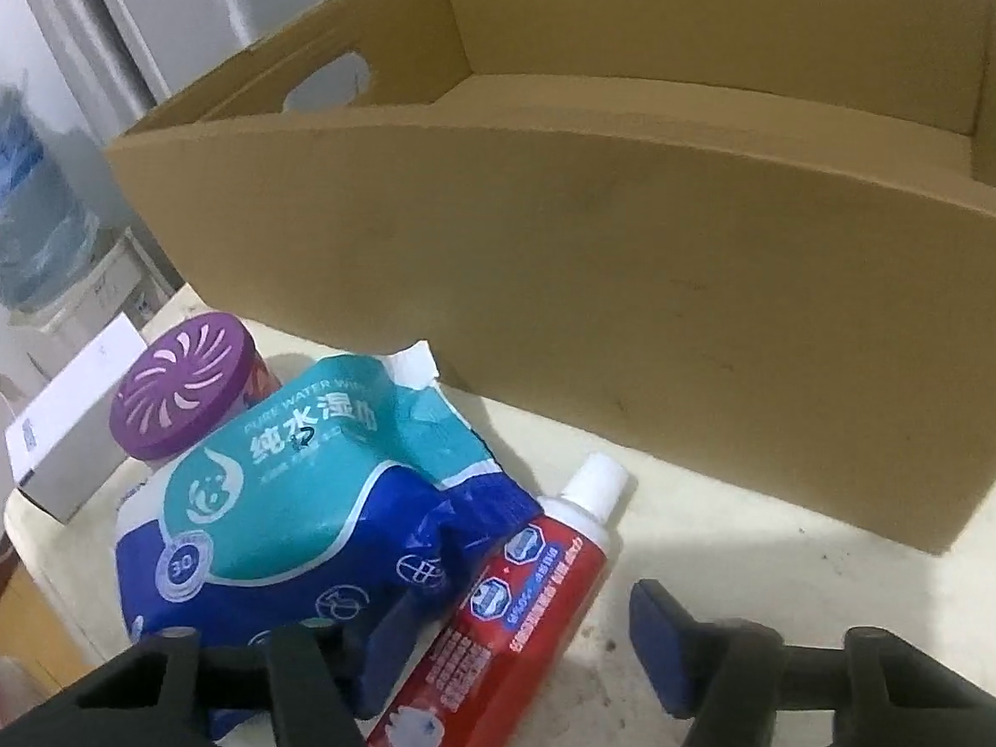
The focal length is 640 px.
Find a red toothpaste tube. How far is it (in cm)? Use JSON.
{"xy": [461, 704], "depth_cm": 15.4}
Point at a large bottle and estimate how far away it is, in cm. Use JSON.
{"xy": [12, 185], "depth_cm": 69.7}
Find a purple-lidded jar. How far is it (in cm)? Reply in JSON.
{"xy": [201, 373], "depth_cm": 21.3}
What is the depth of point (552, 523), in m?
0.173
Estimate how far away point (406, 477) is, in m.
0.160
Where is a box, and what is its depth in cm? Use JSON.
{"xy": [684, 193], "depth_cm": 11.6}
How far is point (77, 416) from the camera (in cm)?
24.6
